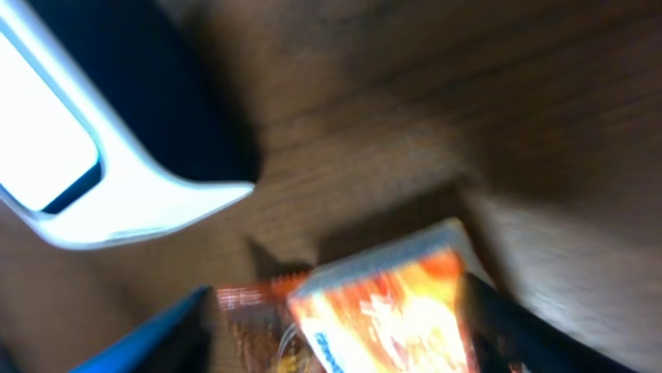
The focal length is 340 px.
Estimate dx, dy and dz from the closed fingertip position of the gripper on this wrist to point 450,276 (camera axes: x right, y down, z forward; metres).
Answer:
(0.038, -0.007, 0.009)

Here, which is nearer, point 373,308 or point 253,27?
point 373,308

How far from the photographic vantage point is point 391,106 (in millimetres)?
134

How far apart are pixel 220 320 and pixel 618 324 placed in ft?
0.631

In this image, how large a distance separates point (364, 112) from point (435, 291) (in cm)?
7.4

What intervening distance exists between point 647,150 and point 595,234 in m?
0.029

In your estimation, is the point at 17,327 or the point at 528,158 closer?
the point at 528,158

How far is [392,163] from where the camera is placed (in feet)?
0.451

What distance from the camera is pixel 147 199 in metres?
0.127

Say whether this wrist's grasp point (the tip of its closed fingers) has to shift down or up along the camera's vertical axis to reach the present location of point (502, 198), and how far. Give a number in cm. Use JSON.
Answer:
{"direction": "up", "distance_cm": 3.0}

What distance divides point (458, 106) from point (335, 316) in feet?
0.294

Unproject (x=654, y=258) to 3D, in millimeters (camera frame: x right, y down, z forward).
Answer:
(102, 23, 104)

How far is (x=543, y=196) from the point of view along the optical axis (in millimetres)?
115

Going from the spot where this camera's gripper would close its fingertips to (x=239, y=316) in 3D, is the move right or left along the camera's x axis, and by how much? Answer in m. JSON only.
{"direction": "left", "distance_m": 0.043}

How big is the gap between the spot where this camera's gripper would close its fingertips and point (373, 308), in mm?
28

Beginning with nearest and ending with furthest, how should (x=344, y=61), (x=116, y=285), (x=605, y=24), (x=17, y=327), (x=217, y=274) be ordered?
1. (x=605, y=24)
2. (x=344, y=61)
3. (x=217, y=274)
4. (x=116, y=285)
5. (x=17, y=327)

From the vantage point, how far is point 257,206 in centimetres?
17.6

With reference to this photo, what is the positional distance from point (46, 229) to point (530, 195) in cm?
20.1

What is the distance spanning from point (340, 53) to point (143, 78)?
0.261 ft

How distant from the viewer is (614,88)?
10.1 centimetres

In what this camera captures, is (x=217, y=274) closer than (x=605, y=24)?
No

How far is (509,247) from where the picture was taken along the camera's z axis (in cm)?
12.3

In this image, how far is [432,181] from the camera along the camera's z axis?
0.131 metres

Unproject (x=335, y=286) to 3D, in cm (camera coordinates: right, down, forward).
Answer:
(0.3, 3.7, 12.4)

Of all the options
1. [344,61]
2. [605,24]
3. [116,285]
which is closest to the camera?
[605,24]

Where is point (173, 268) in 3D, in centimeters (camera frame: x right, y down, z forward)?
(-10.2, 5.5, 22.0)

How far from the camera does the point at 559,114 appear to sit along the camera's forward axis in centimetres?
10.8
